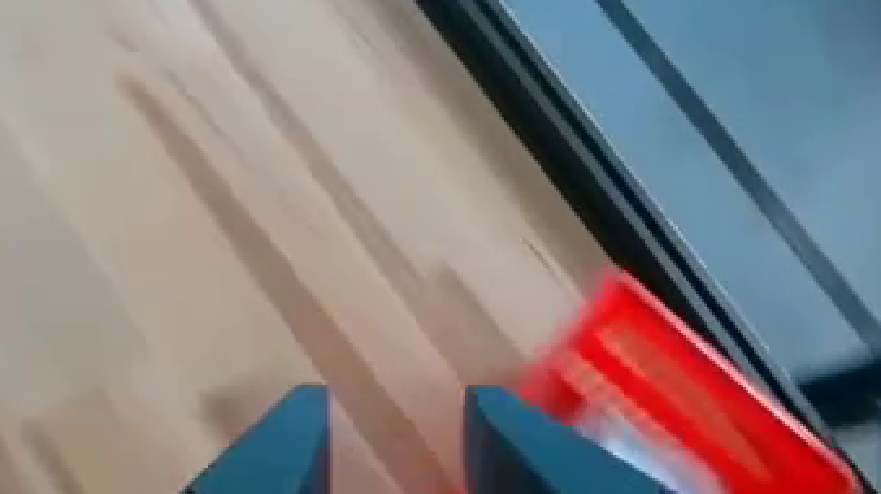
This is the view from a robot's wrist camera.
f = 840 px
Ignoring sideways offset, the basket at <702, 427> is ahead of the fingertips along the approach axis by 157 millimeters.
In the gripper's own frame, the basket at <702, 427>'s up/down displacement from the approach line is 96 millimeters down.
Seen from the wrist camera, the basket at <702, 427> is offset from the fingertips by 119 millimeters right.
